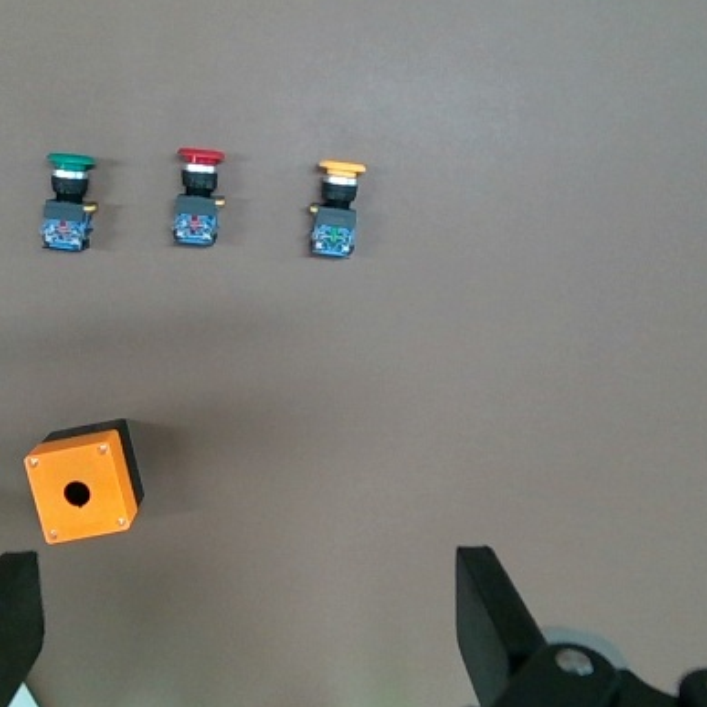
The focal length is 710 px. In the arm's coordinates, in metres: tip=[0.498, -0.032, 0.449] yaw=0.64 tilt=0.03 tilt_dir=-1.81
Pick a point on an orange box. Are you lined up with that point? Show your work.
Orange box: pixel (81, 470)
Going straight down, the gripper lands at: (289, 302)
Error right in the picture ≈ -0.169 m
Error up in the picture ≈ -0.126 m
Picture right, in the arm's axes = (cos(yaw), sin(yaw)) = (cos(0.64), sin(0.64)) = (0.802, 0.597)
Picture up, in the arm's axes = (-sin(yaw), cos(yaw)) = (-0.597, 0.802)
Move = error right * picture right + error up * picture up = -0.169 * (0.802, 0.597) + (-0.126) * (-0.597, 0.802) = (-0.060, -0.202) m
Target = tip + move = (0.498, -0.032) + (-0.060, -0.202) = (0.438, -0.234) m
Distance to move = sqrt((-0.060)^2 + (-0.202)^2) = 0.211 m
Lined up (within 0.02 m)? 0.211 >= 0.02, so no
